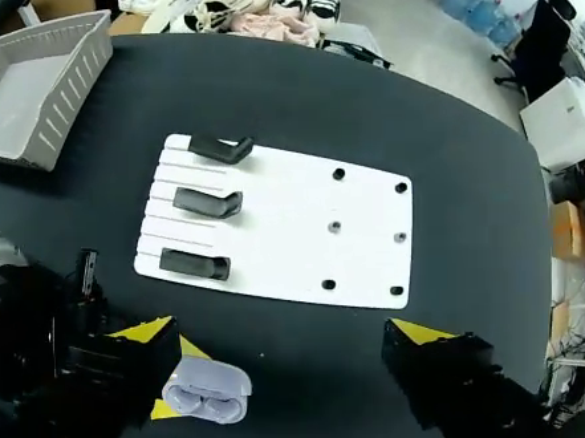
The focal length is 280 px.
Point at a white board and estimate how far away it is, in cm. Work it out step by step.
Pixel: (284, 244)
Endpoints: (268, 296), (295, 152)
Size in the image = √((295 - 268)² + (296 - 152)²) = 147 px
Physical size ≈ 15.8 cm
Distance from the camera = focal length × physical size / size in the image = 280 × 15.8 / 147 = 30.1 cm
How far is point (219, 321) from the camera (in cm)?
26.5
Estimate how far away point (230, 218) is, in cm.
28.2
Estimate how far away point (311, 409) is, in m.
0.25
